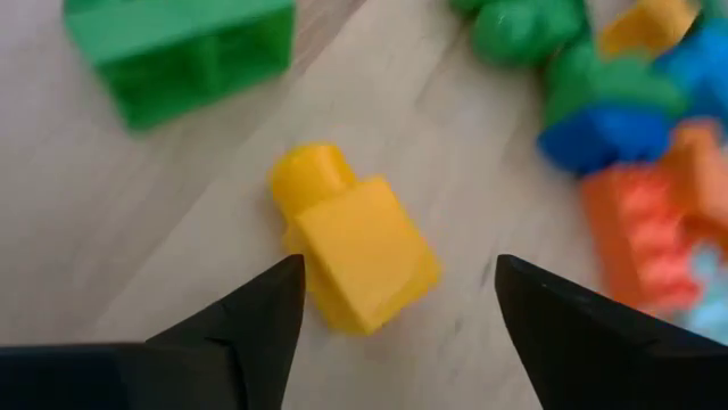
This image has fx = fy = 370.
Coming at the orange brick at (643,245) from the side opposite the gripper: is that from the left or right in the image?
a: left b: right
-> b
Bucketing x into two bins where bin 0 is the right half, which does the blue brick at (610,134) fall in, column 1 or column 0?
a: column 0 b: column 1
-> a
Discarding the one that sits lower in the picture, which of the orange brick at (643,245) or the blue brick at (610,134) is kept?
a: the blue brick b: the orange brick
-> a
